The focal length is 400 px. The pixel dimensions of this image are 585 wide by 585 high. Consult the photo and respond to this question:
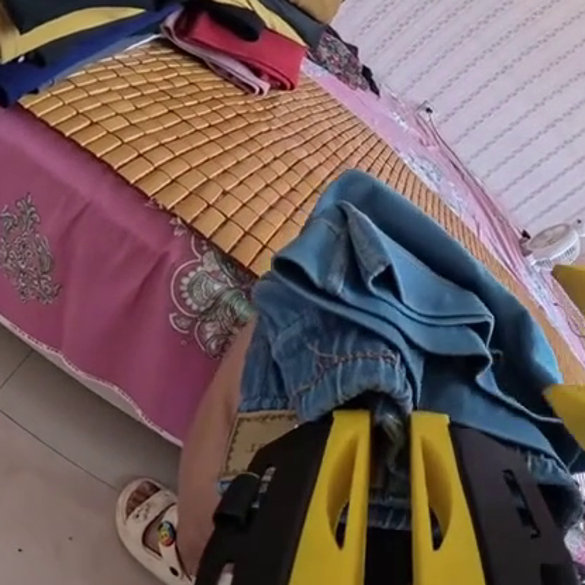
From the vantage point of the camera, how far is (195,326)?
49.3 cm

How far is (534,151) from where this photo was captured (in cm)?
227.6

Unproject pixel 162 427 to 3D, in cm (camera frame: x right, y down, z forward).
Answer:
(-23.3, 21.9, 65.8)

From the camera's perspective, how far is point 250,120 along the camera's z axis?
713 mm

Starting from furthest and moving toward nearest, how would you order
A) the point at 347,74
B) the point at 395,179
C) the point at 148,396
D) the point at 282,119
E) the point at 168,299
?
the point at 347,74 → the point at 395,179 → the point at 282,119 → the point at 148,396 → the point at 168,299

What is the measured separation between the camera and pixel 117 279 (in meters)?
0.497

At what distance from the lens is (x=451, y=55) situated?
7.143 ft

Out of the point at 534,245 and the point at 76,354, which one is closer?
the point at 76,354

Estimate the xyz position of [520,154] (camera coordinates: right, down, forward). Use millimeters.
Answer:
(1414, -1002, 2322)

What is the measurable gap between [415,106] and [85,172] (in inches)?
95.84

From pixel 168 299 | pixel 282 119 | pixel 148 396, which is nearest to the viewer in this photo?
pixel 168 299

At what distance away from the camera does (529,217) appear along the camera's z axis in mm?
2498

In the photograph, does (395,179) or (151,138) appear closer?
(151,138)

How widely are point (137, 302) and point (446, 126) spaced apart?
2490 mm

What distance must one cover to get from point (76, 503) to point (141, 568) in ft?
0.593

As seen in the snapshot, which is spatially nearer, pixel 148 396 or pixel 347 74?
pixel 148 396

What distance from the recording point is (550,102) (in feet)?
6.835

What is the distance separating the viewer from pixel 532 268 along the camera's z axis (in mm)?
1726

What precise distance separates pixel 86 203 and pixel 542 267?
1.981 meters

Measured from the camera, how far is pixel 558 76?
6.512 ft

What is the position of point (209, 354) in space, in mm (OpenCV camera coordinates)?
(-108, 75, 513)

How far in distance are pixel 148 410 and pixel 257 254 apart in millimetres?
346

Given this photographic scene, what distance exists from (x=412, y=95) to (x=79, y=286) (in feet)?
8.064
